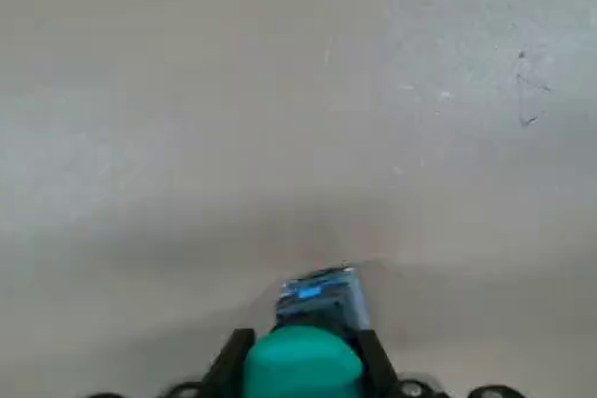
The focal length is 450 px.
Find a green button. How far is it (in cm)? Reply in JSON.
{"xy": [302, 372], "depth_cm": 13.3}
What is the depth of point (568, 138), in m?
0.196
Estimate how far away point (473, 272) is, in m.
0.202
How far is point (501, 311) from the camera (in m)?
0.203
